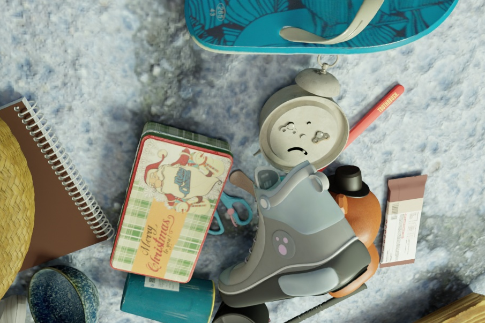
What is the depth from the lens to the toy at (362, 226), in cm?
65.0
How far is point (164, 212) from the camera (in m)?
0.600
